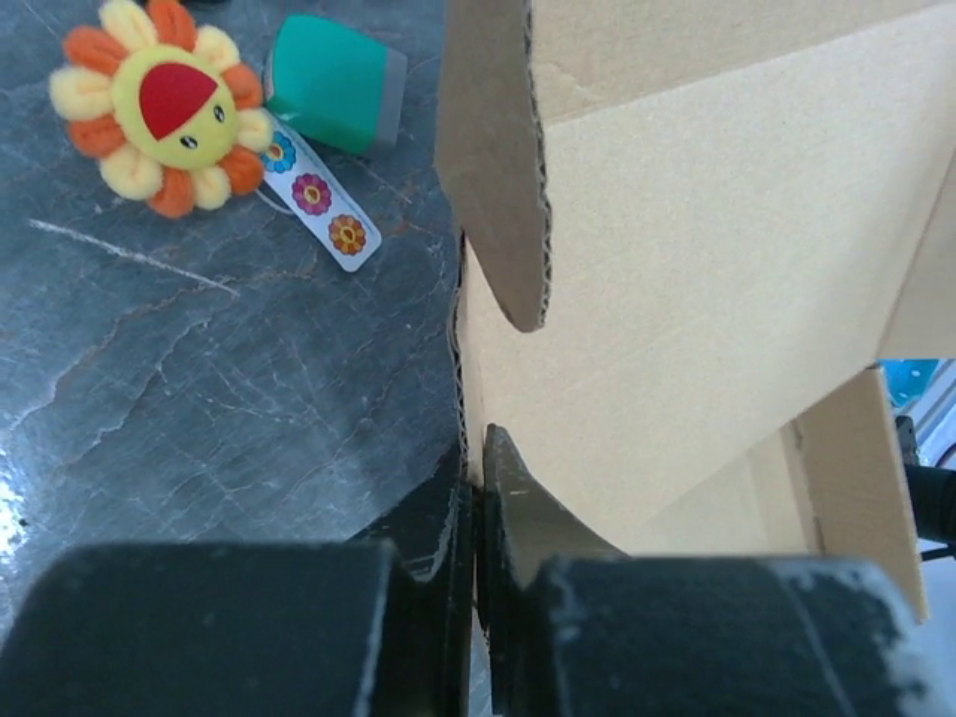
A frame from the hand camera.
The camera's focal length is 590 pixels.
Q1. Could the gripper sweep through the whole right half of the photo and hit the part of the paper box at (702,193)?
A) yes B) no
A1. A) yes

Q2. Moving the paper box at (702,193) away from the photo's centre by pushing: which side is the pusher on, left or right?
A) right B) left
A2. B) left

